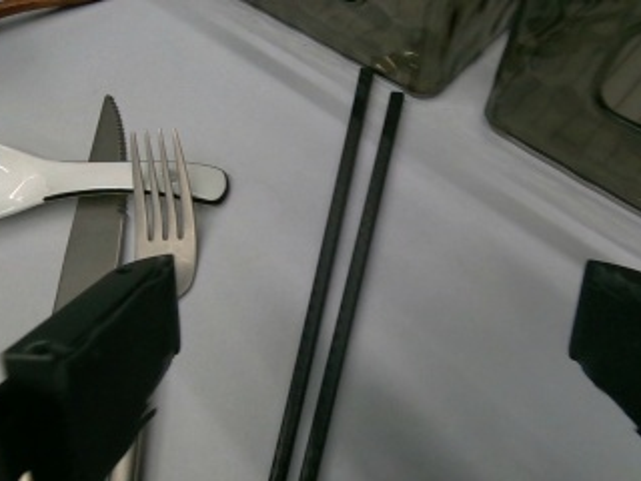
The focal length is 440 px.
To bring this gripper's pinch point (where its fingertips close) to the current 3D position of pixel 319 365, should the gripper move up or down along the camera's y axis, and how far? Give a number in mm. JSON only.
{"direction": "down", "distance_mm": 33}

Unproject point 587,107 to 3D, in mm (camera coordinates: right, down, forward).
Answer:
(85, -42, 136)

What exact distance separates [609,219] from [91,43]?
254 mm

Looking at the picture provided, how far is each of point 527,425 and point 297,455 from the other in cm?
6.7

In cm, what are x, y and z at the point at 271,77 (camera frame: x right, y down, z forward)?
(-2.2, -7.5, 20.1)

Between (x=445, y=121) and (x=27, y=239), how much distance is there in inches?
6.86

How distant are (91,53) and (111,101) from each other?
1.69 inches

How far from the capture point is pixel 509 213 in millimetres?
156

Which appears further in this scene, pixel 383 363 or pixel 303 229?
pixel 303 229

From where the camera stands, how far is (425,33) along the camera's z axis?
161mm

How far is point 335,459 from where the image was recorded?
0.12 metres

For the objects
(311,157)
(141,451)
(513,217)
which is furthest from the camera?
(311,157)

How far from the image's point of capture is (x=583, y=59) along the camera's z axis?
0.13m

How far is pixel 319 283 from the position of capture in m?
0.15

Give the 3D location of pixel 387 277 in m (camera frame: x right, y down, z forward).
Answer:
(0.023, 0.013, 0.149)

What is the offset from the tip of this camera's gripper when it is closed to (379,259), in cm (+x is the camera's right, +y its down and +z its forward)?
(0.9, 0.0, 4.1)

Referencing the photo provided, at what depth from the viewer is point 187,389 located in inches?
5.45

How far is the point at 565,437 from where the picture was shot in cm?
12.1

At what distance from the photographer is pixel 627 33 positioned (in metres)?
0.11

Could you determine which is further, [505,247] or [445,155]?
[445,155]

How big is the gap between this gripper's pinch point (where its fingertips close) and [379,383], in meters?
0.04

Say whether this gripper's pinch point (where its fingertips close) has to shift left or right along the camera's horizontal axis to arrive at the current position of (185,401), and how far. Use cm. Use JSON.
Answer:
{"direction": "left", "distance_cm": 5.4}

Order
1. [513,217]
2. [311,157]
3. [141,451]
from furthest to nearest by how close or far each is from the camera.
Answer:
[311,157]
[513,217]
[141,451]

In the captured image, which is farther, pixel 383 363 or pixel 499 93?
pixel 499 93

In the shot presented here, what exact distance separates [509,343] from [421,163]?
0.244ft

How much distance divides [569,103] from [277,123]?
0.11 m

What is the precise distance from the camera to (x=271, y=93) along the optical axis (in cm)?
19.6
